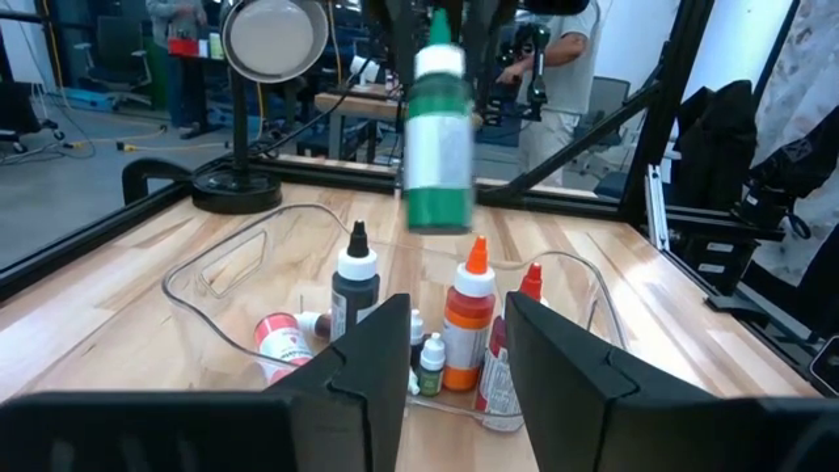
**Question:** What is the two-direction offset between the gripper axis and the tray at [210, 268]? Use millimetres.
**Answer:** left 241 millimetres, down 128 millimetres

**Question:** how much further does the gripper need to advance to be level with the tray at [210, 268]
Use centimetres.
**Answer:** about 32.1 centimetres

